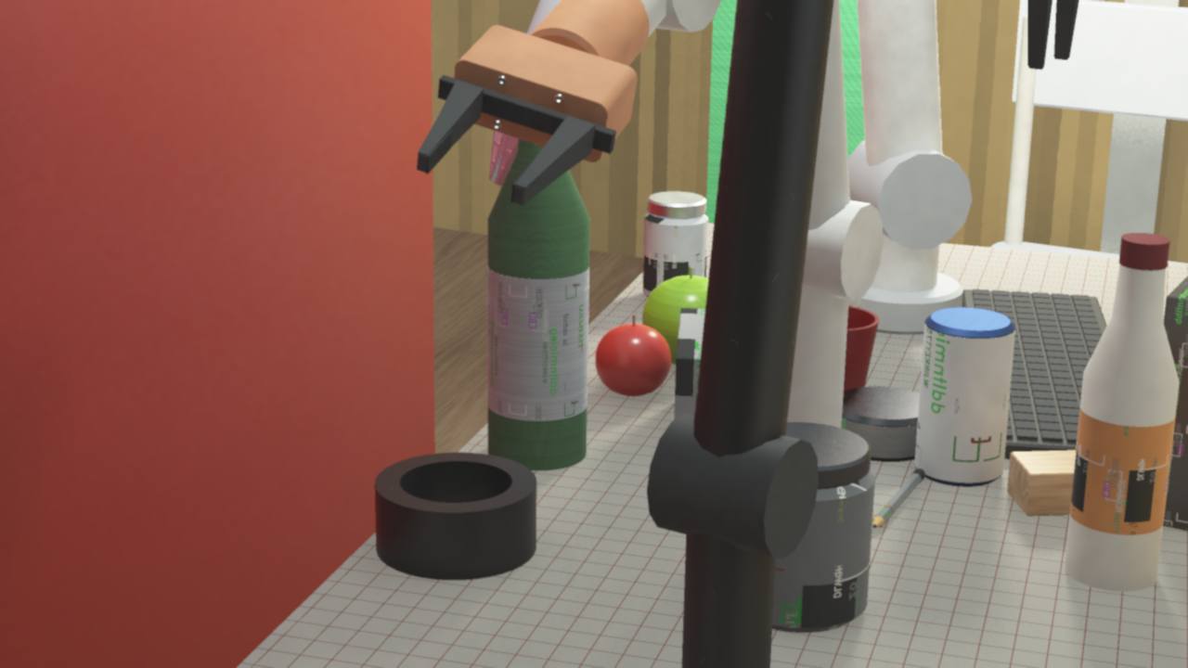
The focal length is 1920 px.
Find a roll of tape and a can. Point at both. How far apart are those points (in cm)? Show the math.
Roll of tape: pixel (456, 527), depth: about 124.8 cm
Can: pixel (883, 420), depth: about 146.7 cm
Offset across the image: about 31.6 cm
Depth offset = 146.7 - 124.8 = 21.9 cm
Distance = sqrt(offset across the image^2 + depth offset^2) = sqrt(31.6^2 + 21.9^2) = 38.4 cm
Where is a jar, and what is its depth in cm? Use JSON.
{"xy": [674, 237], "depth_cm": 184.8}
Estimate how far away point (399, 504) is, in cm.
125.7
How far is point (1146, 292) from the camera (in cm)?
121.5
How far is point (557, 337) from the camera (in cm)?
141.9
